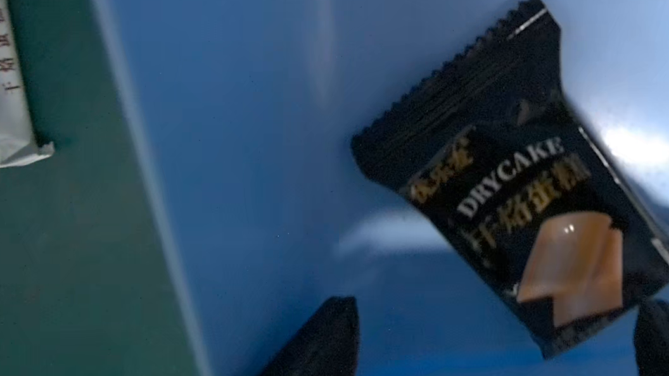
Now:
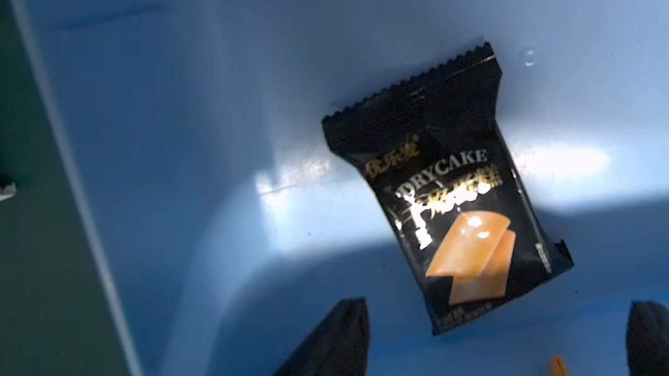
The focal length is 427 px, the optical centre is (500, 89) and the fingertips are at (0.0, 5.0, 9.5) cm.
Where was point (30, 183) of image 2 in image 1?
[70, 144]
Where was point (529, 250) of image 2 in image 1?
[645, 249]
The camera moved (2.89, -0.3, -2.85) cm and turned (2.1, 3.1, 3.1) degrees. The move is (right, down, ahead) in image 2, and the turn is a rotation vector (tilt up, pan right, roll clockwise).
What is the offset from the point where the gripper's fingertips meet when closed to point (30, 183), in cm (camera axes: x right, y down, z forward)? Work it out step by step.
Same point in image 1: (70, 144)
Lens distortion: small
With the camera's turn undone = (70, 144) rotated by (-2.1, -3.1, -3.1) degrees = (22, 189)
Shift in x = 22 - 30 = -8 px, too small to triangulate
Estimated depth ~ 18.0 cm
Right of the camera ~ -19.9 cm
Down from the camera ~ 3.8 cm
Offset = (right, down, depth) - fingertips = (-19.9, 3.8, 18.0) - (0.0, 5.0, 9.5) = (-19.9, -1.2, 8.5) cm
Would the fingertips close on that exact spot? no
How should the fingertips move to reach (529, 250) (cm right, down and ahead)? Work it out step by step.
Same point in image 1: (645, 249)
Lens distortion: small
With the camera's turn undone = (645, 249) rotated by (-2.1, -3.1, -3.1) degrees = (630, 257)
Shift in x = 630 - 529 = 101 px
Pixels from centre = 630 - 500 = 130 px
Depth = (focal length * move right - pixels from centre * move ahead) / shift = (427 * 2.89 - 130 * (-2.85)) / 101 = (1234.03 - (-370.5)) / 101 = 1604.53 / 101 = 15.9 cm
Right of the camera ~ 1.1 cm
Down from the camera ~ 5.6 cm
Offset = (right, down, depth) - fingertips = (1.1, 5.6, 15.9) - (0.0, 5.0, 9.5) = (1.1, 0.6, 6.4) cm
Would the fingertips close on that exact spot? no
